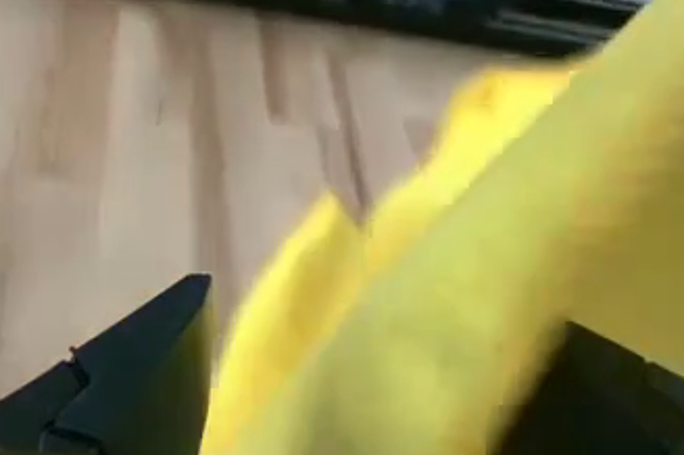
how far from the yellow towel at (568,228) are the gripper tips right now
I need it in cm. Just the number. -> 3.7
